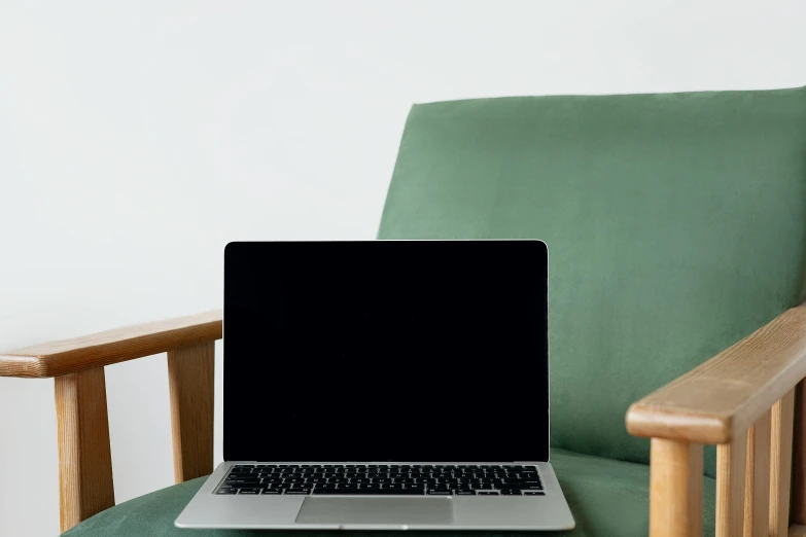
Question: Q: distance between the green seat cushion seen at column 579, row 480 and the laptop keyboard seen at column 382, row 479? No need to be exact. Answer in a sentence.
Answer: The Euclidean distance from the green seat cushion seen at column 579, row 480 to the laptop keyboard seen at column 382, row 479 measures 0.2m.

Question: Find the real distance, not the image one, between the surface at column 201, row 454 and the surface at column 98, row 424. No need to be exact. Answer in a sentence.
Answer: The direct distance between the surface at column 201, row 454 and the surface at column 98, row 424 works out to 0.2m.

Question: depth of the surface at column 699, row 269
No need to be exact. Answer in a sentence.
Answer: Seen from the camera, the surface at column 699, row 269 lies at a depth of 1.4m.

